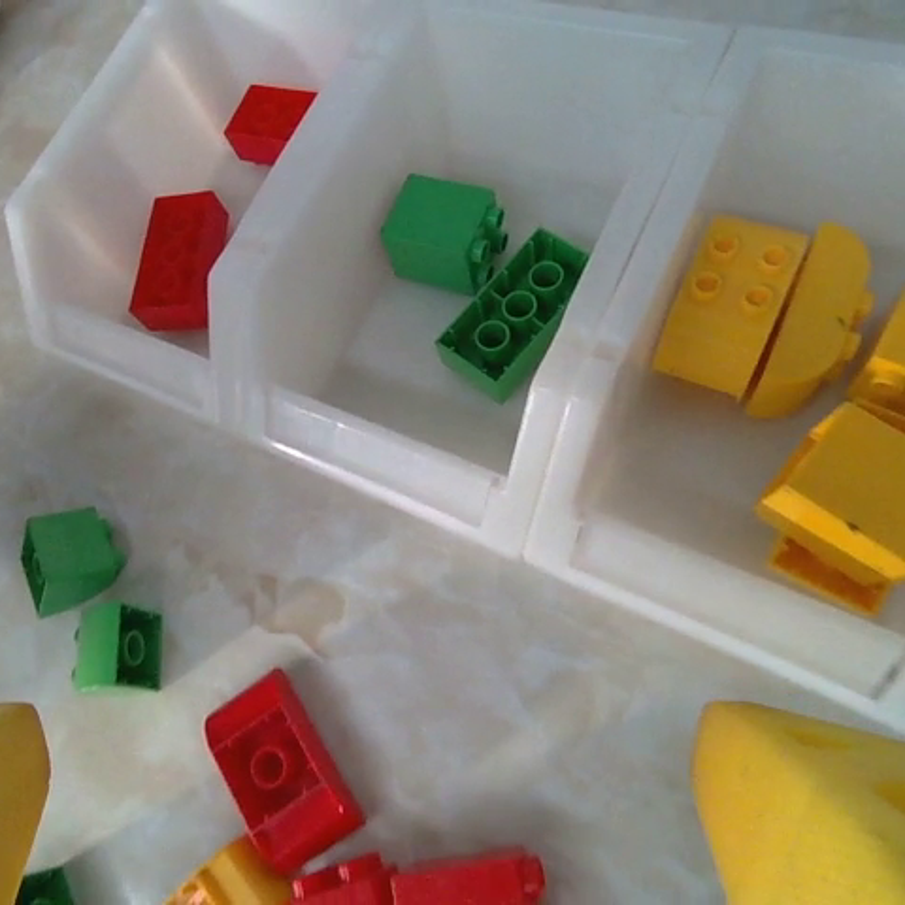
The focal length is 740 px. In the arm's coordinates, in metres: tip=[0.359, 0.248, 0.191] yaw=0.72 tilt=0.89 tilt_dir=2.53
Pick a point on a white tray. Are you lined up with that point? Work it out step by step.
White tray: pixel (383, 462)
Going straight down, the gripper lands at: (518, 762)
Error right in the picture ≈ -0.034 m
Error up in the picture ≈ 0.098 m
Picture right, in the arm's axes = (cos(yaw), sin(yaw)) = (cos(0.72), sin(0.72)) = (0.752, 0.659)
Picture up, in the arm's axes = (-sin(yaw), cos(yaw)) = (-0.659, 0.752)
Move = error right × picture right + error up × picture up = -0.034 × (0.752, 0.659) + 0.098 × (-0.659, 0.752) = (-0.090, 0.051) m
Target = tip + move = (0.359, 0.248) + (-0.090, 0.051) = (0.269, 0.299) m
Length of the move = √((-0.090)² + 0.051²) = 0.103 m
Lined up (within 0.02 m)? 0.103 ≥ 0.02, so no
